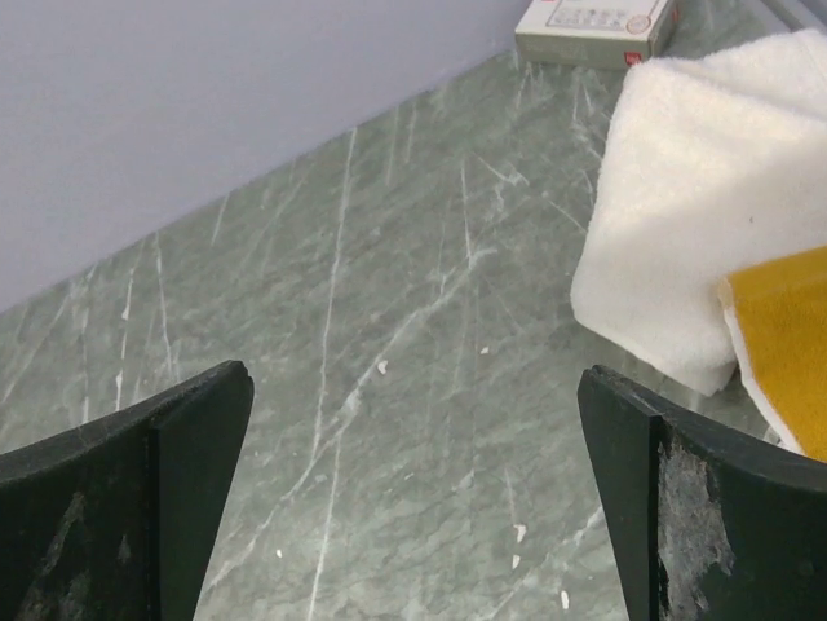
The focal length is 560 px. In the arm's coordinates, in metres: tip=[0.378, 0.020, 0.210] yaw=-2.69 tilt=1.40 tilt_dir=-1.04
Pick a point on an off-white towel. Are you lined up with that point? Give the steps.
Off-white towel: pixel (730, 181)
Going straight down, the gripper lands at: (568, 507)
Offset right in the image ≈ 0.117 m
Offset up in the image ≈ 0.151 m
Image right, in the arm's axes = (cos(yaw), sin(yaw)) = (cos(-2.69), sin(-2.69)) = (-0.900, -0.436)
Image up, in the arm's axes = (-sin(yaw), cos(yaw)) = (0.436, -0.900)
Move = offset right × image right + offset up × image up = 0.117 × (-0.900, -0.436) + 0.151 × (0.436, -0.900) = (-0.039, -0.187) m
Target = tip + move = (0.378, 0.020) + (-0.039, -0.187) = (0.339, -0.167) m
Distance to move = √((-0.039)² + (-0.187)²) = 0.191 m
Lined up (within 0.02 m)? 0.191 ≥ 0.02, so no
